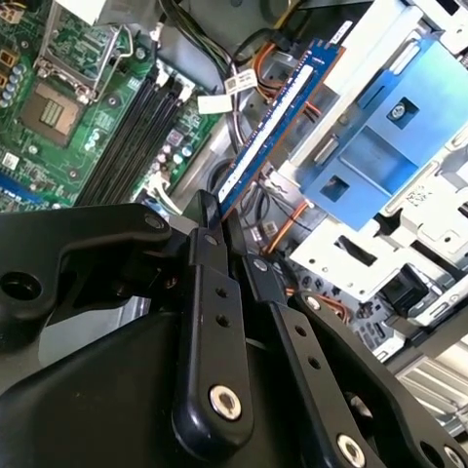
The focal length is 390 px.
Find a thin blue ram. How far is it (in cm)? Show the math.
Location: (277, 123)
Opposite edges: (220, 208), (329, 43)
Apparent size = sqrt((329 - 220)^2 + (208 - 43)^2) = 198 px
Actual size: about 6.8 cm
Distance = focal length * actual size / apparent size = 390 * 6.8 / 198 = 13.4 cm
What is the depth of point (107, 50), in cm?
27.5
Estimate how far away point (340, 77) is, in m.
0.172
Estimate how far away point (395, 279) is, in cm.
25.1
